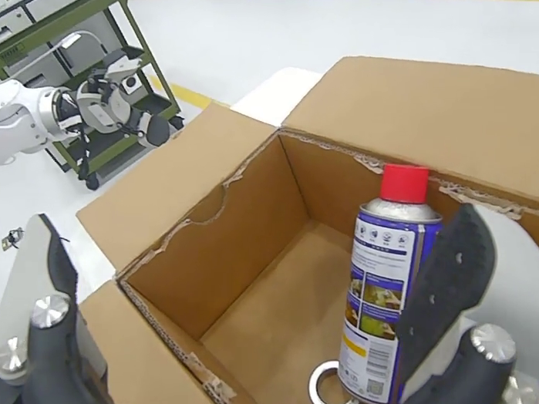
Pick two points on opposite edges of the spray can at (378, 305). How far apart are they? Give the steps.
Physical span ≈ 19.5 cm
Edge pixels: (356, 397), (412, 166)
Apparent span = √((412 - 356)² + (397 - 166)²) = 238 px
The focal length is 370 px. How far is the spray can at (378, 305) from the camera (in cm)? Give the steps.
Distance from the camera = focal length · physical span / apparent span = 370 · 19.5 / 238 = 30.3 cm
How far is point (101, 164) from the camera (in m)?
1.911
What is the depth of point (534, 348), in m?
0.070
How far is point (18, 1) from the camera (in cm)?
163.7
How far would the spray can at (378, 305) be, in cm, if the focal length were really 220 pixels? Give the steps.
Distance from the camera = focal length · physical span / apparent span = 220 · 19.5 / 238 = 18.0 cm
